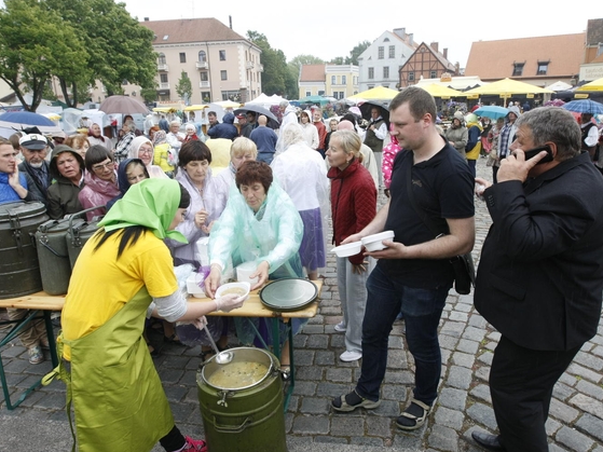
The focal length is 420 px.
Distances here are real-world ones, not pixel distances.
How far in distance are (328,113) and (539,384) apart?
1445 inches

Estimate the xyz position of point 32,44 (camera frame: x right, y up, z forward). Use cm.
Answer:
(-1563, 1056, 2477)

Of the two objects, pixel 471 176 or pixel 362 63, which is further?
pixel 362 63

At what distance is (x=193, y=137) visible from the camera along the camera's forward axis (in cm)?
1175

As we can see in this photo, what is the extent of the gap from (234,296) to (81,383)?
0.87 metres

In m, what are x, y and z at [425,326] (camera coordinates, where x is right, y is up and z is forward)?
(0.78, -0.63, 2.57)

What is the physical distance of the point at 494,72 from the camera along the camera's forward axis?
46503 mm

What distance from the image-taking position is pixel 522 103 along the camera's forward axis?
35.6 metres

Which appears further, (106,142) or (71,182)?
(106,142)

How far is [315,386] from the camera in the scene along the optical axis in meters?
3.39

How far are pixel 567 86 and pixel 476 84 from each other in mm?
6086

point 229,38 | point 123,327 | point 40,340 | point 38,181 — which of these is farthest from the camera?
point 229,38

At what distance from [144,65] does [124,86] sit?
89.0 ft

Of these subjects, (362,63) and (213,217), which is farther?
(362,63)

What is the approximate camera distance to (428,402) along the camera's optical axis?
287cm

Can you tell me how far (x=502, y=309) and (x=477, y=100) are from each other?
42.5 metres

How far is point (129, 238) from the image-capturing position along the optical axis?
2.01m

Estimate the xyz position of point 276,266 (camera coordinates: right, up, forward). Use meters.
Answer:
(-0.19, -0.31, 3.15)

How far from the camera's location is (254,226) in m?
3.31

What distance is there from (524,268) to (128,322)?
1.98 meters

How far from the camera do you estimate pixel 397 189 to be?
102 inches

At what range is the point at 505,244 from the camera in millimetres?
1903

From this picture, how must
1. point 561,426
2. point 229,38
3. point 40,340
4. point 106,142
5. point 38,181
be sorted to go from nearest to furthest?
point 561,426 → point 40,340 → point 38,181 → point 106,142 → point 229,38
